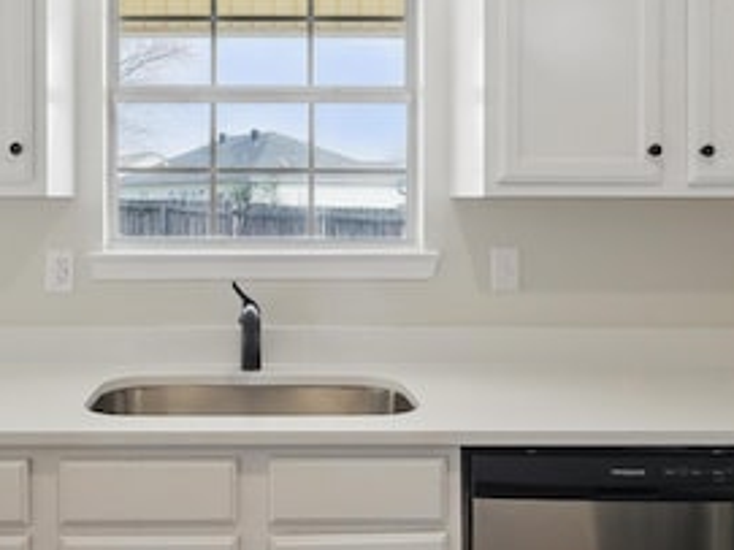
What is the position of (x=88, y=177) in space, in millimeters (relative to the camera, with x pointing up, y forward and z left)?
(275, 2542, 788)

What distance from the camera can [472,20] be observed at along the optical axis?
7.98 ft

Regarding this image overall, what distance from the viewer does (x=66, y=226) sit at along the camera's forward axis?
8.27 ft

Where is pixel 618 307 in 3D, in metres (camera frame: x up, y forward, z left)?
(-0.08, 2.70, -0.69)

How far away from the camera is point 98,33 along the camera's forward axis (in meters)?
2.54

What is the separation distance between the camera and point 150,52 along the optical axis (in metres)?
2.67

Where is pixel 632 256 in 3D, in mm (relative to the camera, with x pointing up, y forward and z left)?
(60, 2692, -724)

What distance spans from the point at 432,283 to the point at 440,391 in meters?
0.44

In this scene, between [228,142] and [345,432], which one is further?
[228,142]

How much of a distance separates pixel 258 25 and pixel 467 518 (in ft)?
5.06

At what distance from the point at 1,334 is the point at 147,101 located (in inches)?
31.1

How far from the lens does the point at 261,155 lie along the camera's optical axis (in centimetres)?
277

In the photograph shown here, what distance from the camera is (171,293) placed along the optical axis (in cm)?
257

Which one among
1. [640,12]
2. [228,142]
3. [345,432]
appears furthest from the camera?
[228,142]

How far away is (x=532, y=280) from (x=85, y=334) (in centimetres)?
125

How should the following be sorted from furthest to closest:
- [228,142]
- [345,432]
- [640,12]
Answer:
[228,142], [640,12], [345,432]

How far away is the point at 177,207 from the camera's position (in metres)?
2.72

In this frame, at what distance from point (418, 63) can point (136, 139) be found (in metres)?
0.86

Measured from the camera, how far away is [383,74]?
276cm

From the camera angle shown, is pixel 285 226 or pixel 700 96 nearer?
pixel 700 96

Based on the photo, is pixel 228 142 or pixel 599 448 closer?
pixel 599 448

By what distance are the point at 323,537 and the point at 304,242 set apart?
103 cm

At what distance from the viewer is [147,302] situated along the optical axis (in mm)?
2563
